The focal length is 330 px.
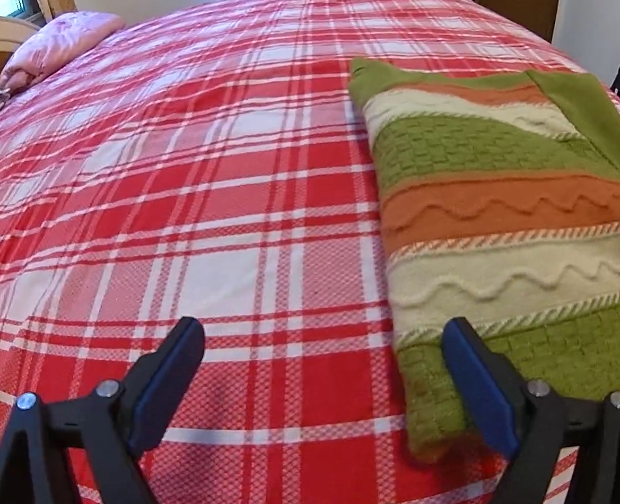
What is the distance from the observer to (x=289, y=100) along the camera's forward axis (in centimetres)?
28.8

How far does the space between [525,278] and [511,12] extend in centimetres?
241.8

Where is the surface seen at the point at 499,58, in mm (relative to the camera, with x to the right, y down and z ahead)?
(265, -269, 340)

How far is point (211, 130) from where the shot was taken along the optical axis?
0.887 feet

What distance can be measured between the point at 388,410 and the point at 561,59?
59.8cm

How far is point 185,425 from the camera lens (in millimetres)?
126

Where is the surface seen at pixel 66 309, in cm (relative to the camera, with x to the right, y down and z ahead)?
(-15.8, 4.0, 16.6)

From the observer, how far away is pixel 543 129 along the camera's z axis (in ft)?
0.551

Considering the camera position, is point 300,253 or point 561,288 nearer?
point 561,288

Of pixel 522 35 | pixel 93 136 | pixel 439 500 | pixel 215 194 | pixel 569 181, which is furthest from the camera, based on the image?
pixel 522 35

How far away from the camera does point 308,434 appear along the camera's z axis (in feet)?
0.398

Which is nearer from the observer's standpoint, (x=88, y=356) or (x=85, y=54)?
(x=88, y=356)

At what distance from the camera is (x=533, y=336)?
10.7cm

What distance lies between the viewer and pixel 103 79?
1.559 feet

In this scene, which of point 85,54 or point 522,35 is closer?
point 522,35

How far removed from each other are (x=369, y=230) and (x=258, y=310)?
77mm

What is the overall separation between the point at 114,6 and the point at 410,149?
7.761 feet

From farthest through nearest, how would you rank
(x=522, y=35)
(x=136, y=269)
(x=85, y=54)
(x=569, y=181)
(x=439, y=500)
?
(x=85, y=54) → (x=522, y=35) → (x=136, y=269) → (x=569, y=181) → (x=439, y=500)

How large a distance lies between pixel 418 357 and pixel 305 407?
0.172 ft

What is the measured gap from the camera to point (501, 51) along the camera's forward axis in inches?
14.11

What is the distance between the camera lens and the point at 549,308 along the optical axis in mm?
110

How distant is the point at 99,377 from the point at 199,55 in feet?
1.574

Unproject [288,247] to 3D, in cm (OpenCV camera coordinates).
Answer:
(-1.2, -0.2, 18.2)
